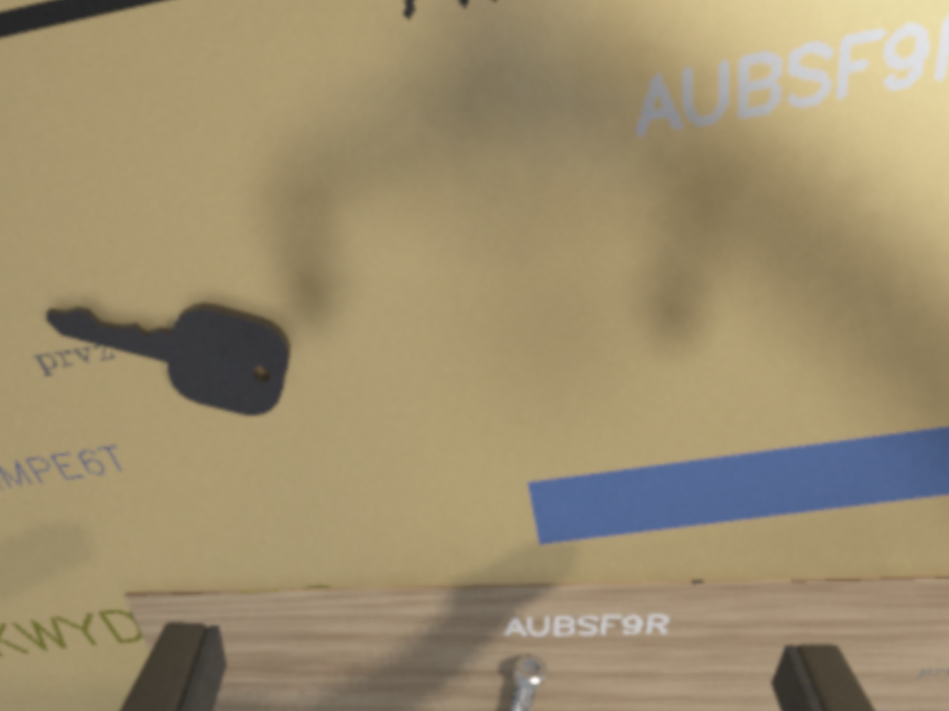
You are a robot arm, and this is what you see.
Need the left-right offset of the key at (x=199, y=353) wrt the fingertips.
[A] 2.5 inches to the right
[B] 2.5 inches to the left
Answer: [B]
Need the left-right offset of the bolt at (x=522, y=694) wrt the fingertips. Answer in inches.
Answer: 0.4 inches to the right
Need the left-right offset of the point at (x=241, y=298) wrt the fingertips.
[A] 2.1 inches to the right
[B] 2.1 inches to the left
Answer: [B]
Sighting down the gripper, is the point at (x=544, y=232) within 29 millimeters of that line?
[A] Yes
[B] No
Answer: [B]
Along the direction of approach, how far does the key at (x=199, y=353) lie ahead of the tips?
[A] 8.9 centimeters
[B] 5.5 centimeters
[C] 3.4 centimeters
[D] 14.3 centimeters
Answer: [B]
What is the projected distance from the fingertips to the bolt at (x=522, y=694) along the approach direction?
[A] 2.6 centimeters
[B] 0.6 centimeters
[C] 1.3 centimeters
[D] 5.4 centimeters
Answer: [D]
